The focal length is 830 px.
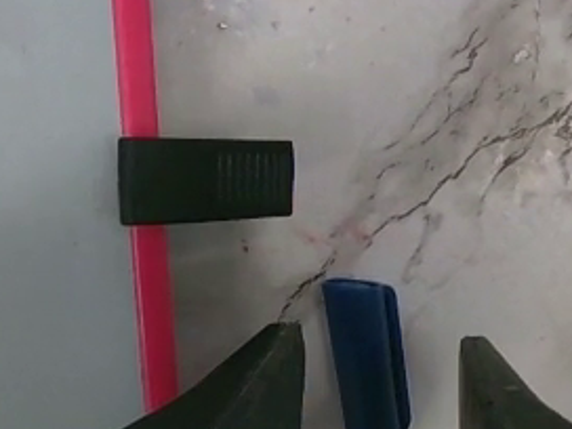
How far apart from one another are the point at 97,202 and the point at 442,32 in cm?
7.5

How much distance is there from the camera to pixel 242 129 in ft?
0.532

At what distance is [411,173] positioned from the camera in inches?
6.49

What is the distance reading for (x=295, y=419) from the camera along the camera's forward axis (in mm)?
142

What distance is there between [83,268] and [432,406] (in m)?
0.083

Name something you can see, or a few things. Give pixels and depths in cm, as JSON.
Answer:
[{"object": "blue cap", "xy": [366, 404], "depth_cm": 16.4}]

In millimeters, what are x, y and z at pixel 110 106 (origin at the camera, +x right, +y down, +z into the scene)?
(-25, -16, 127)

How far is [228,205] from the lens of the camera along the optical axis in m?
0.134

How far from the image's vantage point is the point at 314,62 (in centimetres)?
16.1

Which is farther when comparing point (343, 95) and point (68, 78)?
point (343, 95)

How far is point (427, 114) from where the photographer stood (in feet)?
0.535

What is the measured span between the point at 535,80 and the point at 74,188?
9.2 cm

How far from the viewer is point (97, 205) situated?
128 millimetres

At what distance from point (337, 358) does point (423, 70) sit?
0.060 metres

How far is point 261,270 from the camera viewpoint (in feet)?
0.547

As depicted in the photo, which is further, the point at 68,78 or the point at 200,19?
the point at 200,19

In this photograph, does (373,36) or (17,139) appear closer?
(17,139)

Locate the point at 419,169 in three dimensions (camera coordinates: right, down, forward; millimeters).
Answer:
(27, -9, 165)
